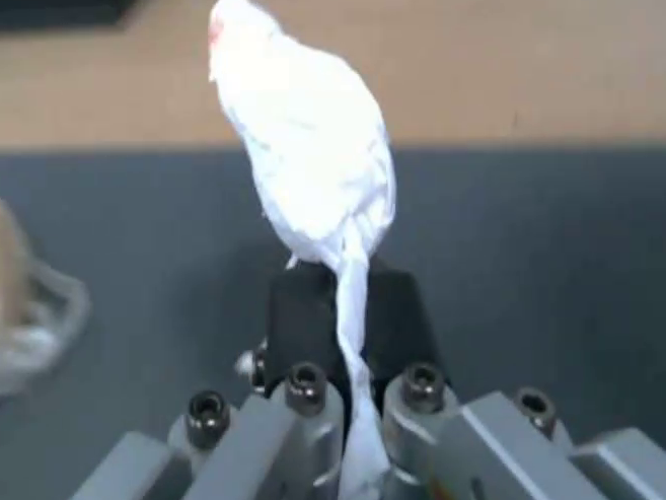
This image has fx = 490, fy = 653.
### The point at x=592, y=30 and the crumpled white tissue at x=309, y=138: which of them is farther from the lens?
The point at x=592, y=30

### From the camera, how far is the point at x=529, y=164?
228 millimeters

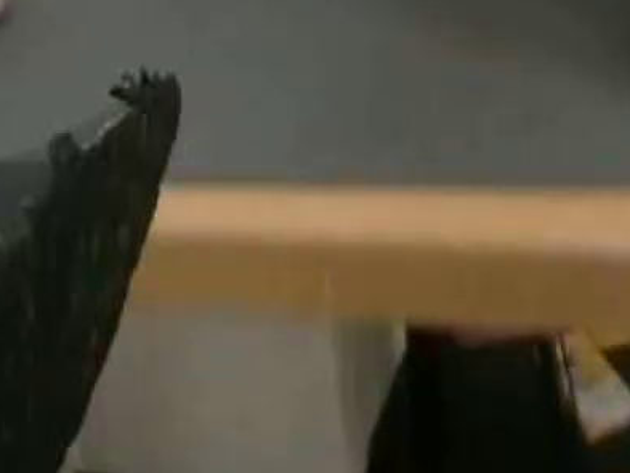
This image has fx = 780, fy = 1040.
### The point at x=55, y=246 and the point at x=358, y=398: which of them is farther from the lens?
The point at x=358, y=398

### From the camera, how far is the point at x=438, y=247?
225 millimeters

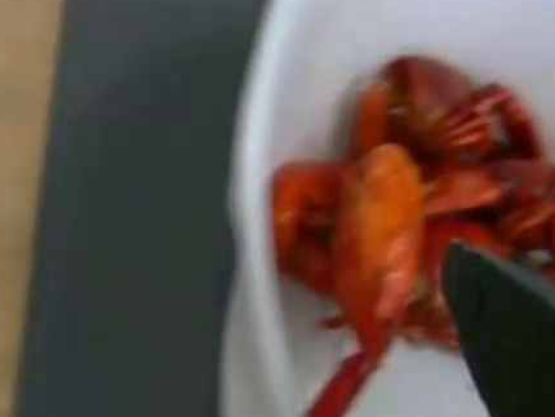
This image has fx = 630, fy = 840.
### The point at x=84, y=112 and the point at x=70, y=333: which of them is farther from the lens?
The point at x=84, y=112

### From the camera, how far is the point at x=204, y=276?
235 millimeters

